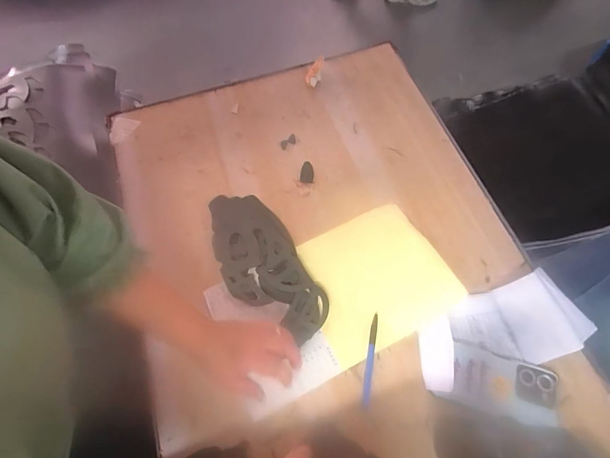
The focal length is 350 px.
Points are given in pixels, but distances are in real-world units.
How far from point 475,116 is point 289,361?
1.203 metres

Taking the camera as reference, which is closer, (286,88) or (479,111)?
(286,88)

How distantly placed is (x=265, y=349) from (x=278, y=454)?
148 millimetres

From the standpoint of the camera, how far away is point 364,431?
47.0 centimetres

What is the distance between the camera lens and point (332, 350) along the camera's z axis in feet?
1.705

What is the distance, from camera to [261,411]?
0.477m

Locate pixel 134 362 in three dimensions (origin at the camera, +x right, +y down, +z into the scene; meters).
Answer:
(-0.309, 0.242, 0.640)

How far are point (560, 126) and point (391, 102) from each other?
81.7 centimetres

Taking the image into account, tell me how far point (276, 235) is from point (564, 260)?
69.9 cm

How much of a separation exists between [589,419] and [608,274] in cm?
45.0

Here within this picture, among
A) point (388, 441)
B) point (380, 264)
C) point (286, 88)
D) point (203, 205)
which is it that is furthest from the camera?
point (286, 88)

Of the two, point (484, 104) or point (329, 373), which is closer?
point (329, 373)

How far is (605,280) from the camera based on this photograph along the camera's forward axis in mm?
773

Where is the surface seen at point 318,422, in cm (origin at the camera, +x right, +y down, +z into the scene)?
(1.8, 25.9, 47.4)

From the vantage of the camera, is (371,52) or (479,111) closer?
(371,52)

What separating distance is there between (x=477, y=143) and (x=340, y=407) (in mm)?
1010

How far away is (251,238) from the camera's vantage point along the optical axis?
57.8 centimetres

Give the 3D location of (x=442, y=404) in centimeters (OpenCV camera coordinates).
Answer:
(18.6, 23.7, 48.0)

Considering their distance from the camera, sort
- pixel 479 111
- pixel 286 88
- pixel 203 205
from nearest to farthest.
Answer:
pixel 203 205 < pixel 286 88 < pixel 479 111

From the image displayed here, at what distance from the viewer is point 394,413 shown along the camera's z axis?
0.478 m

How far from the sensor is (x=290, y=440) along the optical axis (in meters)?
0.463

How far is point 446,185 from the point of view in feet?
2.037

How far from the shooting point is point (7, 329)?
242 mm
